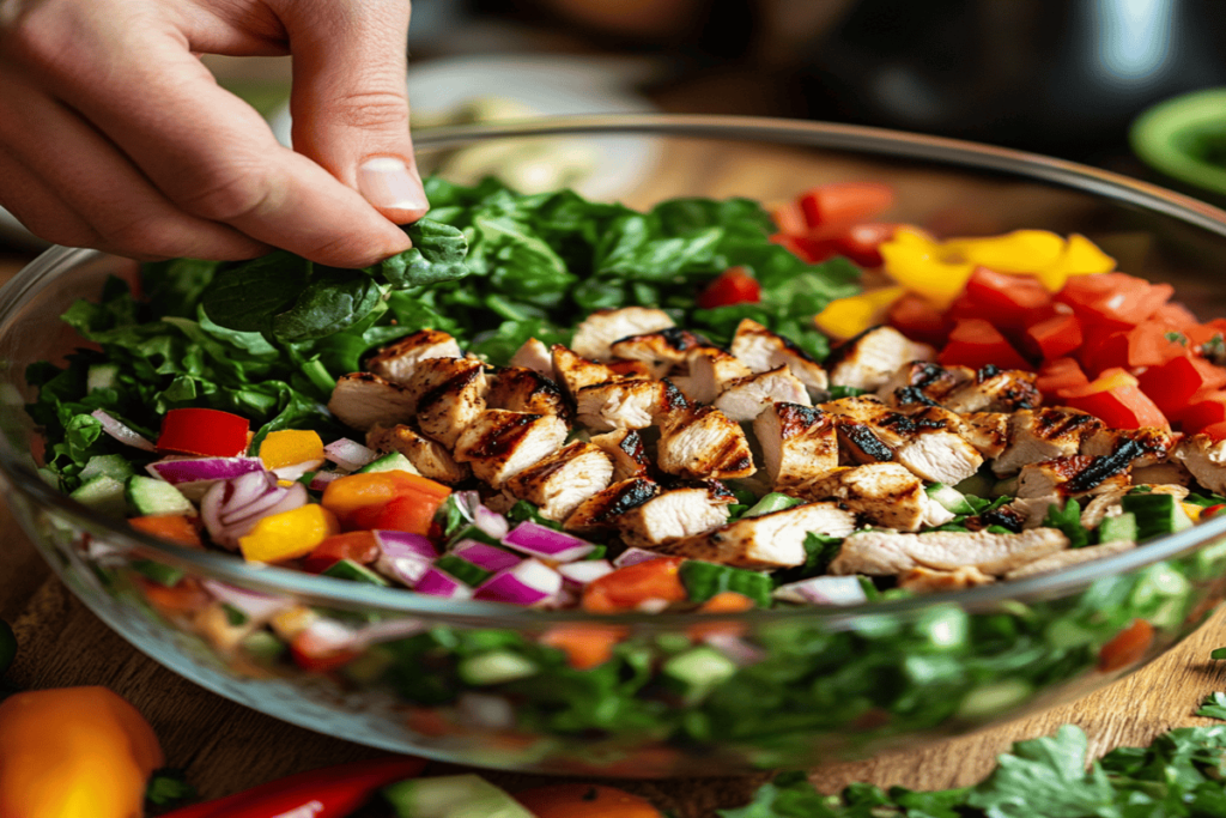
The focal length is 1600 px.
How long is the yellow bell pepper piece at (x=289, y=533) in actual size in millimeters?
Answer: 25 mm.
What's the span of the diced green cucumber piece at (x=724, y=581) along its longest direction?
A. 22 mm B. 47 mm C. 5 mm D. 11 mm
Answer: A
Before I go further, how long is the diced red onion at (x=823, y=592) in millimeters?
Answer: 21 mm.
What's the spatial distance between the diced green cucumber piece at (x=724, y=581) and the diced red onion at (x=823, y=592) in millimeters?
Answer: 25 mm.
